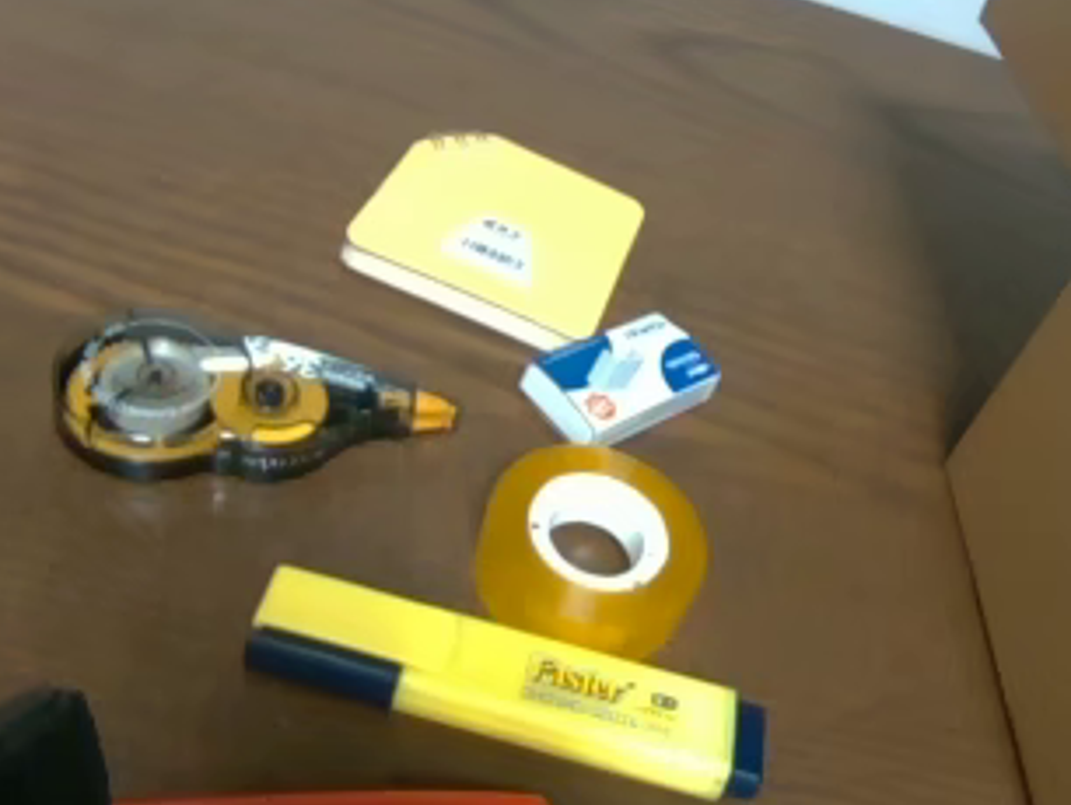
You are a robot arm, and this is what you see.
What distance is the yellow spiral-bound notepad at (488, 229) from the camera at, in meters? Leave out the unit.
0.362
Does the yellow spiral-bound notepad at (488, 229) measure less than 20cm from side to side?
Yep.
